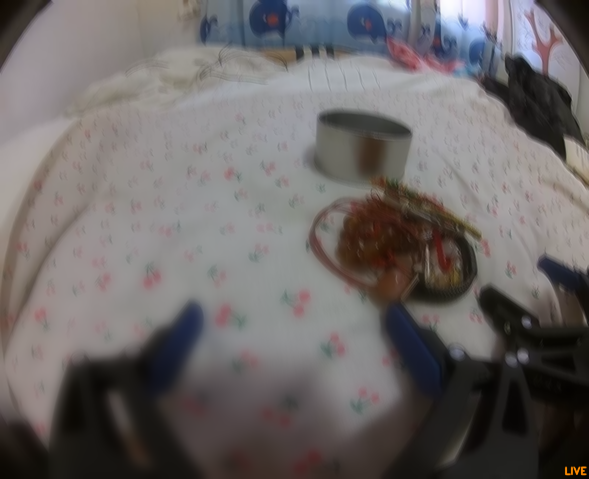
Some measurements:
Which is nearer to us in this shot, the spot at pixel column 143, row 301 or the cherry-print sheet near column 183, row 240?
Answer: The spot at pixel column 143, row 301
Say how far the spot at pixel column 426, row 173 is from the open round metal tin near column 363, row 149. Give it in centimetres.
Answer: Around 9.3 centimetres
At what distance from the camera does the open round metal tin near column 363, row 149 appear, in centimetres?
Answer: Around 17.2 centimetres
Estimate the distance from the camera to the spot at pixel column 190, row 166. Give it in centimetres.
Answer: Around 23.6 centimetres
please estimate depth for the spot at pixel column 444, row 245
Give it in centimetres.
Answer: Around 11.6 centimetres
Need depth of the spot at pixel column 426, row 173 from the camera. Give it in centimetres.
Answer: Around 20.8 centimetres
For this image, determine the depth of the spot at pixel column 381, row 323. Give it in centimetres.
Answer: Around 10.3 centimetres
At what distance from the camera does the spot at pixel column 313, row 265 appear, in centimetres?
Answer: Around 13.3 centimetres
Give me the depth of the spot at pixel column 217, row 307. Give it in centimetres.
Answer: Around 11.4 centimetres
